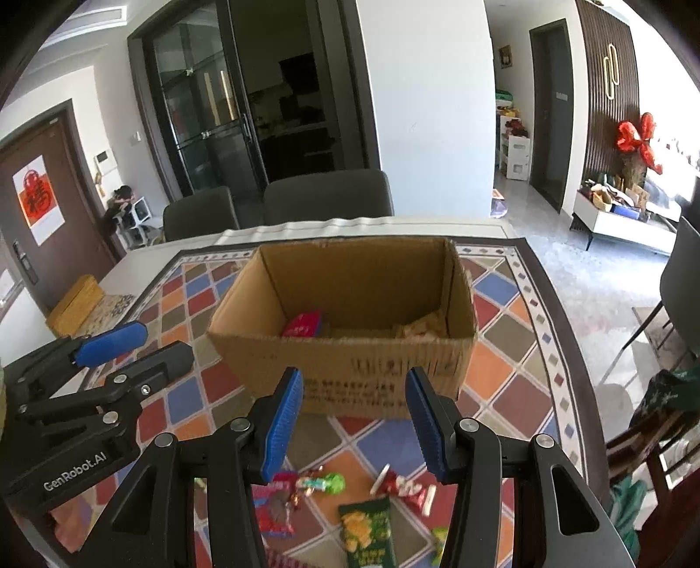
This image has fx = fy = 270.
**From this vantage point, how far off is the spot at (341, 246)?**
Approx. 29.8 centimetres

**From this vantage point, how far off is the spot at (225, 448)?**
Approx. 6.2 centimetres

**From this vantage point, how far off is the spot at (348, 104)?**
Approx. 115.6 centimetres

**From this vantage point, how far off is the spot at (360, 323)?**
Approx. 37.7 centimetres

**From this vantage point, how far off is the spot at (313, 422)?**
Approx. 29.6 centimetres

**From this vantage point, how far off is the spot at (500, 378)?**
Approx. 29.7 centimetres

